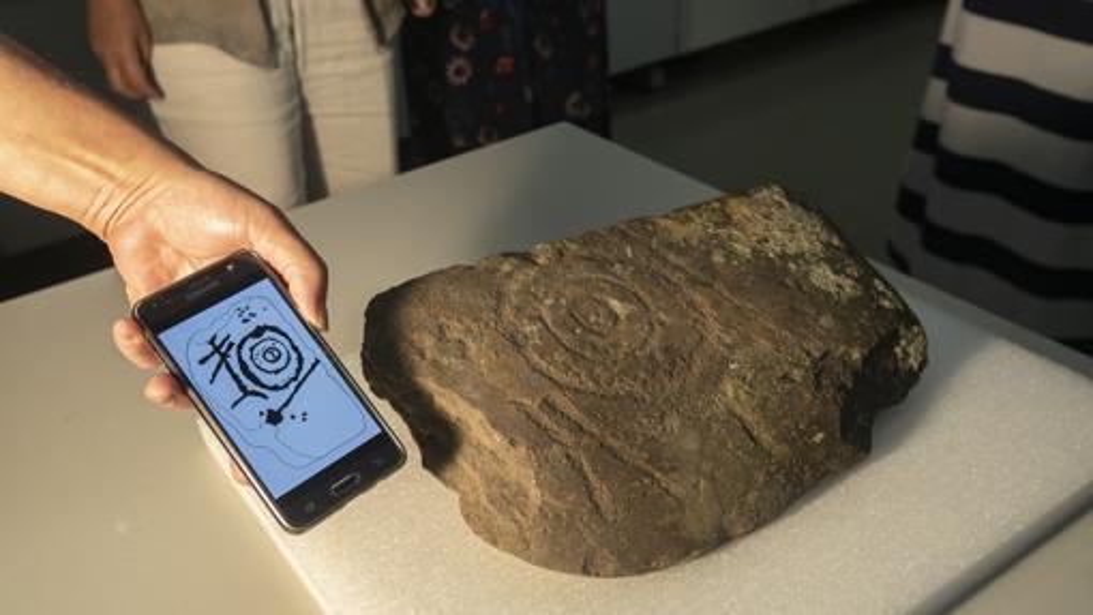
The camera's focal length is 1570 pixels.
Looking at the picture, what's the actual width of the smartphone? No need to be exact.
=> 8 cm
From end to end, how long is the smartphone? No need to be exact.
=> 15 cm
What's the camera depth reading for the smartphone? No need to be exact.
=> 85 cm
What depth does the camera see the carved stone at? No need to be exact.
=> 86 cm
